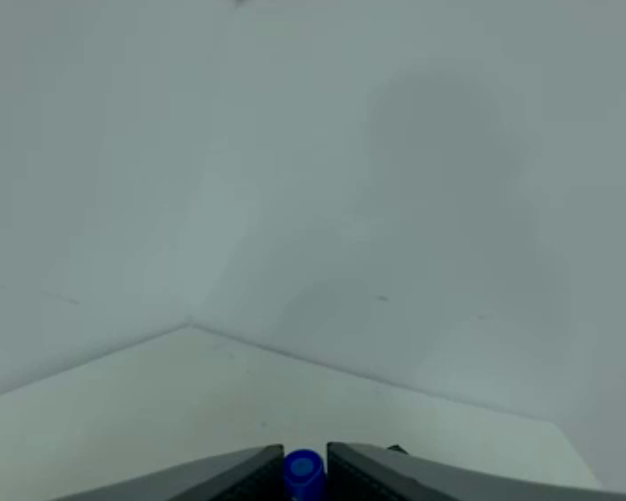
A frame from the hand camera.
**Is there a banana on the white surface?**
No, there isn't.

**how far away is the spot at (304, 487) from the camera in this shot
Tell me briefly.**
Its depth is about 3.0 in.

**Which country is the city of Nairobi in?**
Nairobi is in Kenya.

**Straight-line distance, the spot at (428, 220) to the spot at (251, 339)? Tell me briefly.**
Best guess: 16.4 in.

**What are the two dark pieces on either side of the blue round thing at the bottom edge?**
The gripper's fingers

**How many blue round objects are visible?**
There is one blue round object.

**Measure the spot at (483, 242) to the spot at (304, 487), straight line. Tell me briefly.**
Roughly 18.3 in in a straight line.

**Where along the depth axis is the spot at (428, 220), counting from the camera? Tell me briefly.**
Somewhere near 17.8 in.

